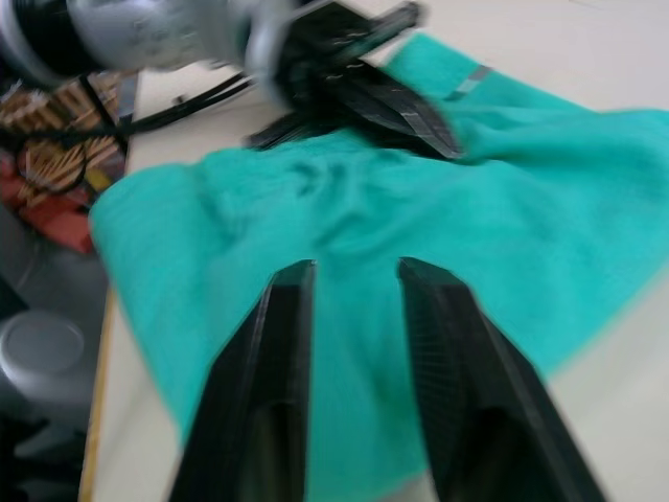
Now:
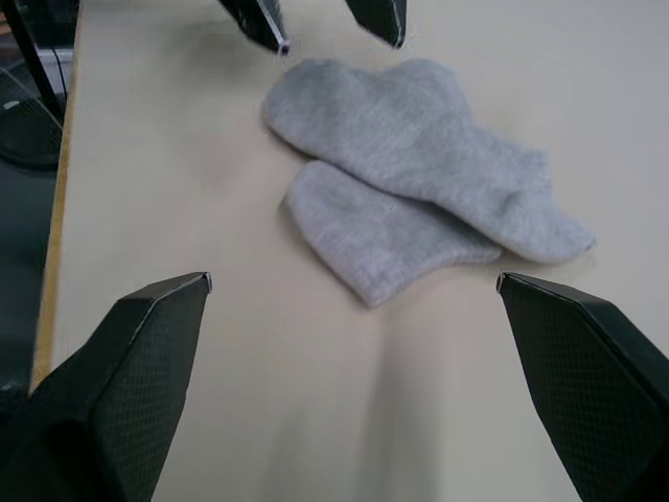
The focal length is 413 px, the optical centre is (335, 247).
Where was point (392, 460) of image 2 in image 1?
out of view
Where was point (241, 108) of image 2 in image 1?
hidden
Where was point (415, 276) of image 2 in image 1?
hidden
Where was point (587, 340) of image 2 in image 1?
on the gripper
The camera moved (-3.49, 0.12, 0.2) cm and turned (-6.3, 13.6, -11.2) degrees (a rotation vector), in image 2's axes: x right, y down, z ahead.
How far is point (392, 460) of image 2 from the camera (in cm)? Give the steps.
In image 1: out of view, so can't triangulate
Depth by eye ≈ 11.8 cm
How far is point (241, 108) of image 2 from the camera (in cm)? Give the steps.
In image 1: hidden, so can't triangulate
Depth by eye ≈ 22.7 cm
